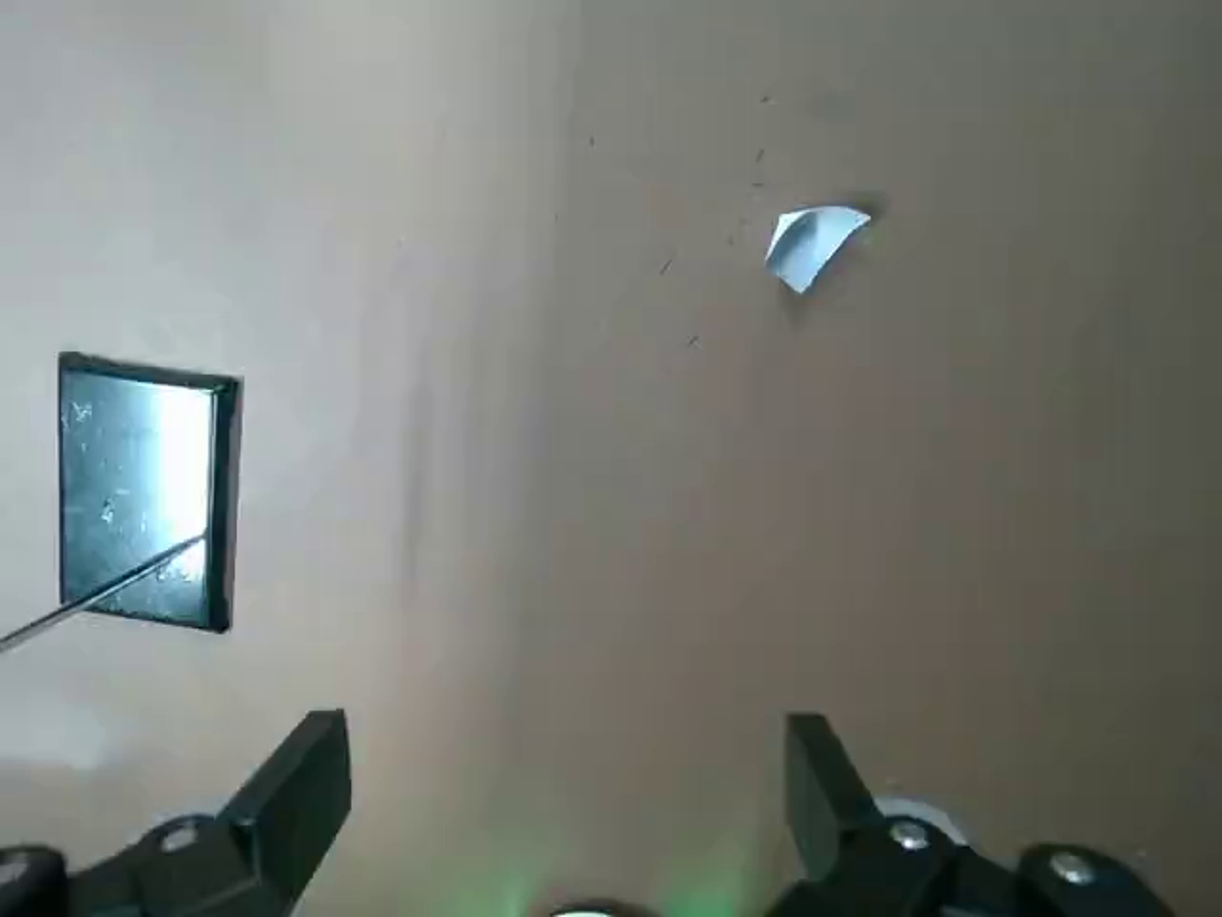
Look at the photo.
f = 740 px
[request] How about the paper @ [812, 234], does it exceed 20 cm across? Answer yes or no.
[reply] No.
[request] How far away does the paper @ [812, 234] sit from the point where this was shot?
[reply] 52.3 cm.
